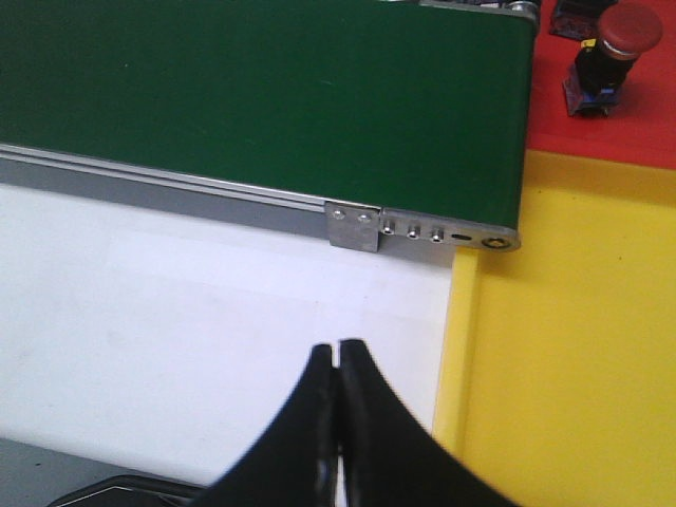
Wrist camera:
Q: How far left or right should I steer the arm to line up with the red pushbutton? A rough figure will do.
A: right by 18 centimeters
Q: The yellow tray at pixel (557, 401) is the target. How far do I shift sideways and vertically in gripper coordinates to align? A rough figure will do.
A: right by 13 centimeters, then down by 13 centimeters
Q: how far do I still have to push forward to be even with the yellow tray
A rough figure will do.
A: 16 centimeters
